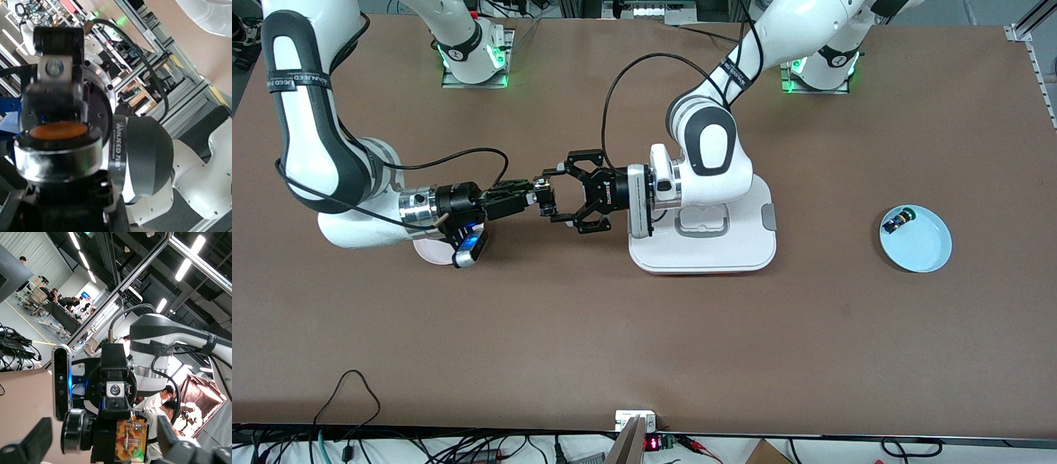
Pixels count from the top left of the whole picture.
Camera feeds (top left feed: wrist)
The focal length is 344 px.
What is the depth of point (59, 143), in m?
0.130
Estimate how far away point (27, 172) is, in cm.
13.1
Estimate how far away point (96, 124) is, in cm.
30.9
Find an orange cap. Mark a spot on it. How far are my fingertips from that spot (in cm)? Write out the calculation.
Where the fingertips would meet: at (69, 212), depth ≈ 16.4 cm
Orange cap: at (66, 133), depth ≈ 13.8 cm
Ahead = object depth - fingertip depth = 13.8 - 16.4 = -2.6 cm
Right of the fingertips ≈ 0.0 cm
Down from the fingertips ≈ -4.1 cm
Straight-line distance = √(ahead² + right² + down²) = √((-2.6)² + 0.0² + (-4.1)²) = 4.9 cm
